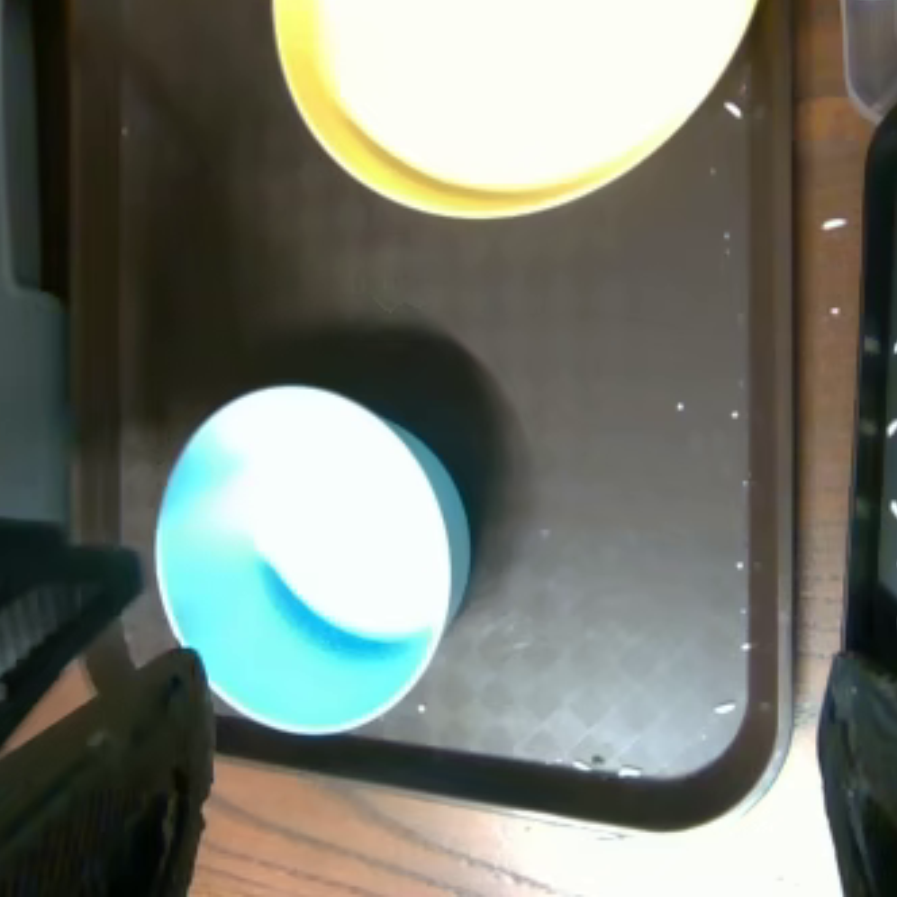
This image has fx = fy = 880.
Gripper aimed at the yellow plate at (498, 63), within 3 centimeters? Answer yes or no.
no

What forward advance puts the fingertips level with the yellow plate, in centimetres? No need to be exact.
27 centimeters

